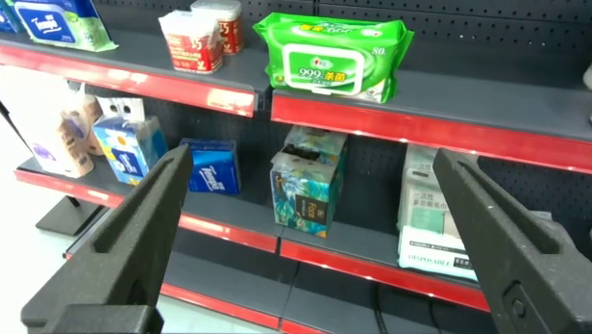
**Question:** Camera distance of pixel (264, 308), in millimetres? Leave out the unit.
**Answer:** 948

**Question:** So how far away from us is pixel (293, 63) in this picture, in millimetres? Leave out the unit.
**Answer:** 449

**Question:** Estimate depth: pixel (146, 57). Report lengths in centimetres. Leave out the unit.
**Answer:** 55.4

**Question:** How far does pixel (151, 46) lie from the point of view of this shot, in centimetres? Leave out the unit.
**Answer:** 59.6

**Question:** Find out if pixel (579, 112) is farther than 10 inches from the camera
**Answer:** yes

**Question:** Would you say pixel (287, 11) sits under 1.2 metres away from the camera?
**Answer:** yes

